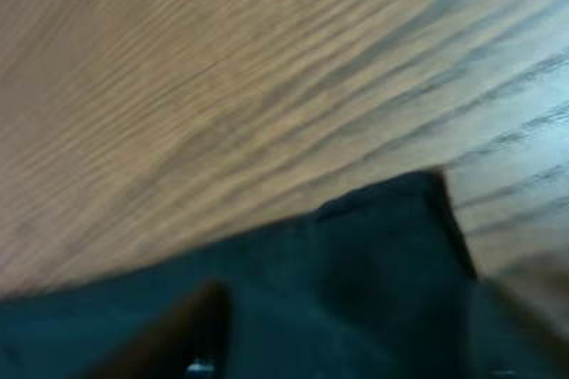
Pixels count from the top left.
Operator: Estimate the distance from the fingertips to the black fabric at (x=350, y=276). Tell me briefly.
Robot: Close to 0.038 m.
